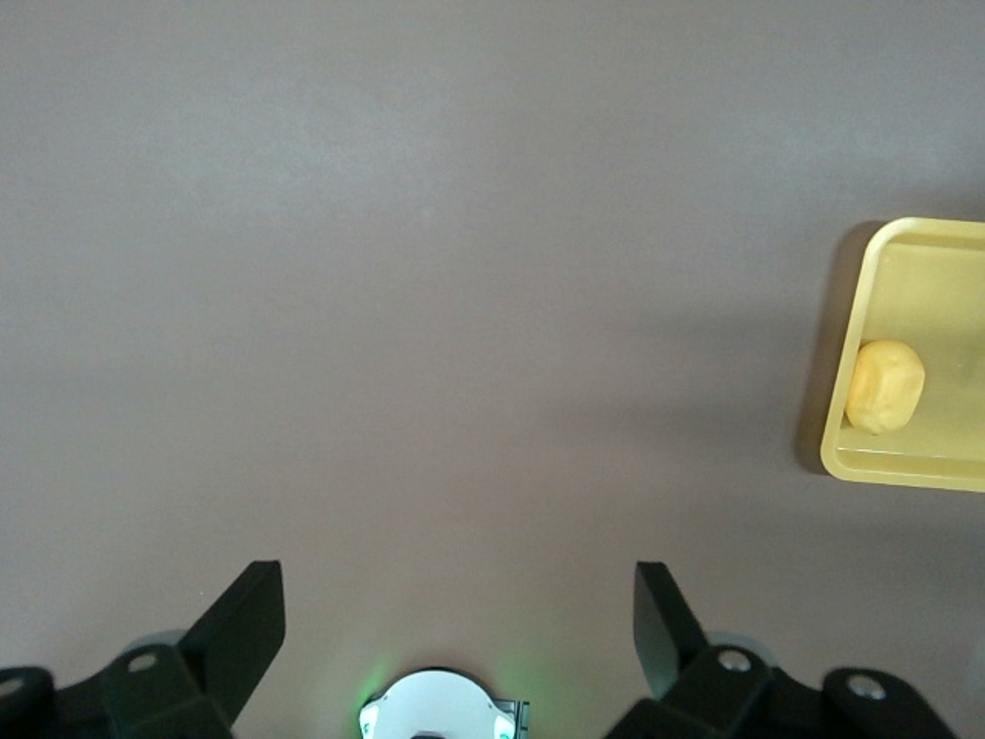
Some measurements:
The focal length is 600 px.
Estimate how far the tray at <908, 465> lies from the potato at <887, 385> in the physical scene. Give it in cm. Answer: ~11.2 centimeters
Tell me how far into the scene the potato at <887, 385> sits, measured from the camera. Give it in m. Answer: ~0.560 meters
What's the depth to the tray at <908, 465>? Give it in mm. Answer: ~610 millimeters
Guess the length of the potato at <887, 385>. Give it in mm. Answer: ~93 millimeters
